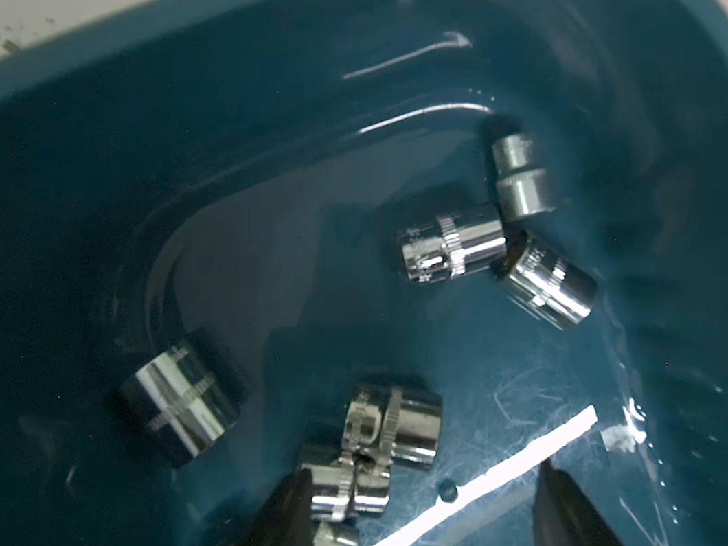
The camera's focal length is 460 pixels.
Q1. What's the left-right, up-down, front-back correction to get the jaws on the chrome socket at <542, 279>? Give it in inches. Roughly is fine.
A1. right by 1 in, up by 1 in and forward by 2 in

